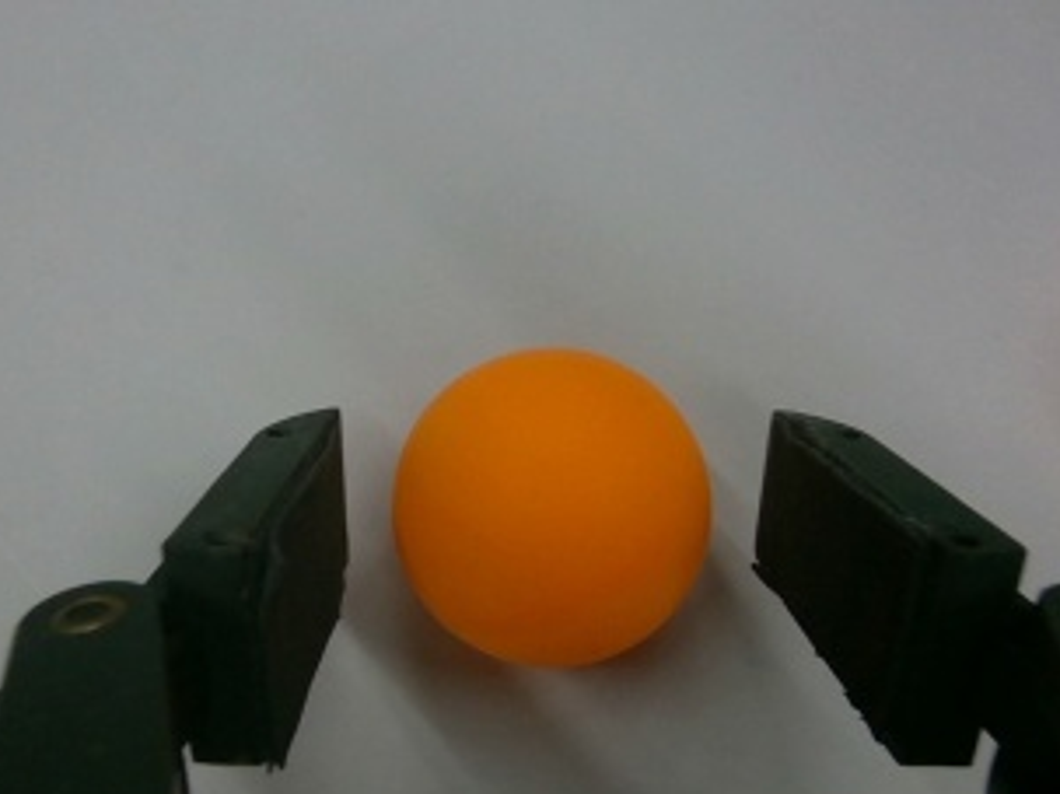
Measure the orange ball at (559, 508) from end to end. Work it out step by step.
True span: about 3.8 cm
Edges: (393, 508), (711, 508)
Span in pixels = 711 - 393 = 318 px
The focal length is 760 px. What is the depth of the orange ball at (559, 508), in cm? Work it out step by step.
Distance from the camera = focal length * true span / span in pixels = 760 * 3.8 / 318 = 9.1 cm
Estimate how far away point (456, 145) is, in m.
0.140
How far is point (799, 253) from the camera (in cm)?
13.6
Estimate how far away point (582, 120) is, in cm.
14.3
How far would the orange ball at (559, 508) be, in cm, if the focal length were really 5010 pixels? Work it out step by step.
Distance from the camera = focal length * true span / span in pixels = 5010 * 3.8 / 318 = 59.9 cm
